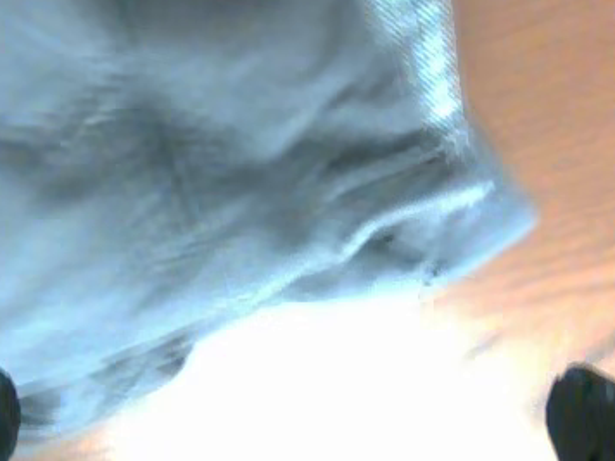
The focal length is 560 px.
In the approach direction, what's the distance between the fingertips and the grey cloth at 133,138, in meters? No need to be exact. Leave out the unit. 0.17
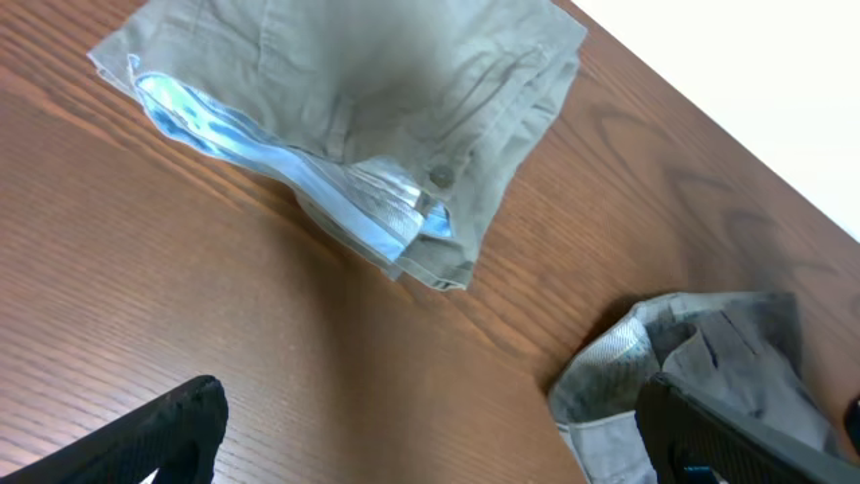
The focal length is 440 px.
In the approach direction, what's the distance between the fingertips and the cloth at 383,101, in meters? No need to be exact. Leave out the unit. 0.25
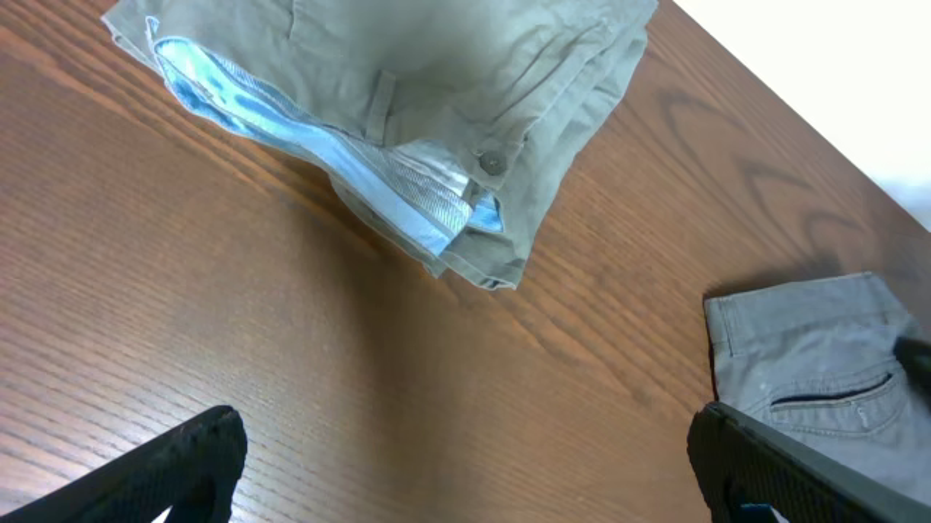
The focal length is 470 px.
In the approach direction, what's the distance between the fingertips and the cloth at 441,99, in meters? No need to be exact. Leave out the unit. 0.24
